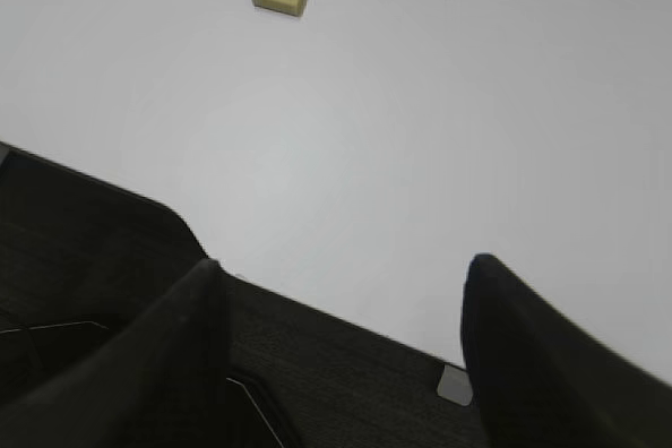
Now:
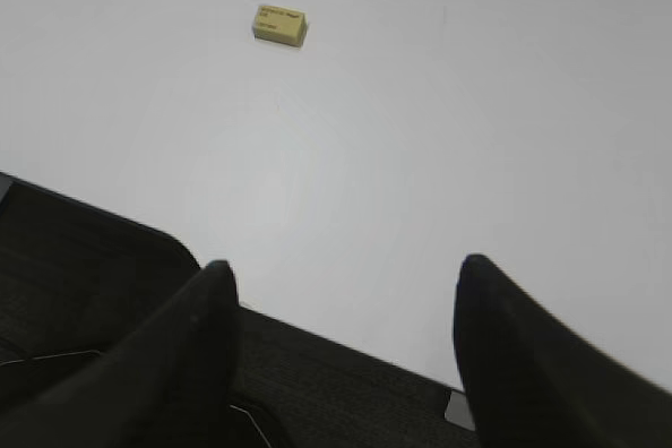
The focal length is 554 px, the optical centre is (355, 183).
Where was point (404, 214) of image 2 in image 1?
[403, 190]
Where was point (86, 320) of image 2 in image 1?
[83, 291]
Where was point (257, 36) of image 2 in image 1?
[256, 5]
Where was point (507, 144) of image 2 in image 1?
[509, 121]
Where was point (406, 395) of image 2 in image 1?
[400, 370]
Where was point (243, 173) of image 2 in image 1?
[241, 146]
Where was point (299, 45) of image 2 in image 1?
[299, 15]
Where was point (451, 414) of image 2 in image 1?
[444, 389]
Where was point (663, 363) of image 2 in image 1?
[658, 343]
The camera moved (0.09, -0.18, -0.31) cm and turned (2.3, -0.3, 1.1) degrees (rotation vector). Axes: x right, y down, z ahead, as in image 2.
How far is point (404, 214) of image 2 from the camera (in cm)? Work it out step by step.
In image 1: (403, 190)
Lens distortion: small
Without the rotation = (403, 190) rotated by (-2.3, 0.3, -1.1) degrees = (406, 211)
Disparity in y = 211 - 214 = -3 px, too small to triangulate
Depth by eye: about 33.2 cm
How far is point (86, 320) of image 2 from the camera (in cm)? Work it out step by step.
In image 1: (83, 291)
Lens distortion: small
Without the rotation = (83, 291) rotated by (-2.3, 0.3, -1.1) degrees = (87, 319)
Disparity in x = 87 - 86 = 1 px, too small to triangulate
Depth by eye: about 94.5 cm
